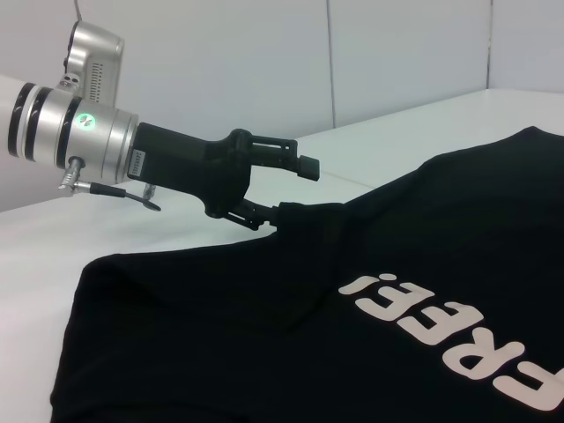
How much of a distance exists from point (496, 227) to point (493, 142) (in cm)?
29.5

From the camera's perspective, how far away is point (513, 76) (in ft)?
3.54

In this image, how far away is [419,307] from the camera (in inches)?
14.96

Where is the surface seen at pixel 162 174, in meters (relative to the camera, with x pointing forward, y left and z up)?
(0.424, 0.099, 0.030)

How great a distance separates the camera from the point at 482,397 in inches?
11.43

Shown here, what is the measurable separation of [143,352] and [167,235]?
0.713 ft

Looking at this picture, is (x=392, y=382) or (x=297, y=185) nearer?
(x=392, y=382)

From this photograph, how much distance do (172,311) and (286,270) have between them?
9.9 cm

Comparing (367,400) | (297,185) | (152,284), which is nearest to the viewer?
(367,400)

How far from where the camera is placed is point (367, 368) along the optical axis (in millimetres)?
323

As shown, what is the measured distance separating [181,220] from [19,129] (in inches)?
9.25

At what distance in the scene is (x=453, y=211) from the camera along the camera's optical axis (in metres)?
0.54

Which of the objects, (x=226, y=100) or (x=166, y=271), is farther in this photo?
(x=226, y=100)

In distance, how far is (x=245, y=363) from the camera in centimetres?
33.8

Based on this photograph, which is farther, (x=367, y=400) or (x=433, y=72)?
(x=433, y=72)

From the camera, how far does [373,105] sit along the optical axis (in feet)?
3.27

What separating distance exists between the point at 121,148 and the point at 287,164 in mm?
134

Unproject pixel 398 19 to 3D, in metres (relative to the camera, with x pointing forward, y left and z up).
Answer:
(0.969, -0.200, 0.348)

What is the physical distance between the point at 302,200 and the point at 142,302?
25.1cm

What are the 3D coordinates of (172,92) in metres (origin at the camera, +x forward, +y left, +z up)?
(0.800, 0.172, 0.179)

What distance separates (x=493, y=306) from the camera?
0.37 m

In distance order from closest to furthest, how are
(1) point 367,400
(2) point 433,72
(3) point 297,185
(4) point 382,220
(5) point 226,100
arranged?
(1) point 367,400 < (4) point 382,220 < (3) point 297,185 < (5) point 226,100 < (2) point 433,72

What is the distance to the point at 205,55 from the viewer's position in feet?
2.65
